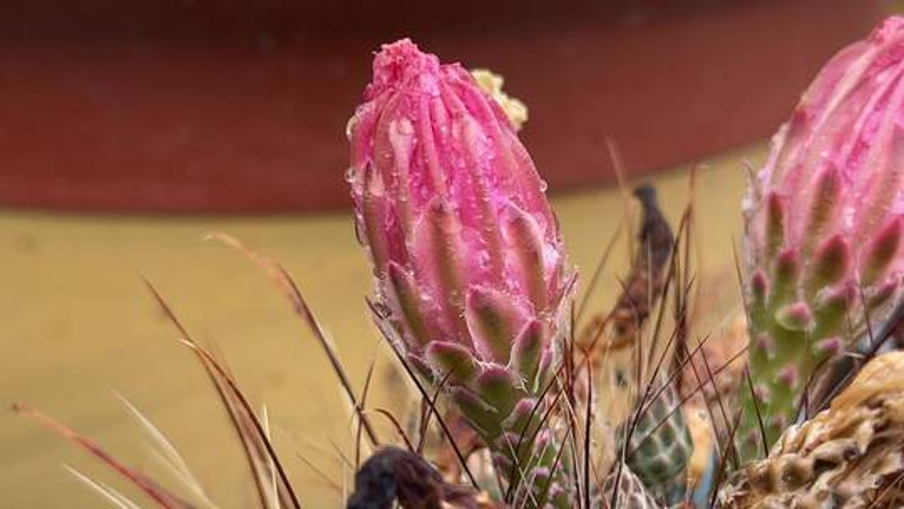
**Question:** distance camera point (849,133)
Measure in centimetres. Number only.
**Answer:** 15.5

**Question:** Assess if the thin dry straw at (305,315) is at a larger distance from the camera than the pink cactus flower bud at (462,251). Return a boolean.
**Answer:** True

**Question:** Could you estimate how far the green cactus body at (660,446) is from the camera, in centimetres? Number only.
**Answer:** 18.5

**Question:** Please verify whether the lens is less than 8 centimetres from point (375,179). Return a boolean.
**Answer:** False

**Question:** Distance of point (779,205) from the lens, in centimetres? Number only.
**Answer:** 16.0

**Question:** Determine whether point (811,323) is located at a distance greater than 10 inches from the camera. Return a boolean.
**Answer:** False

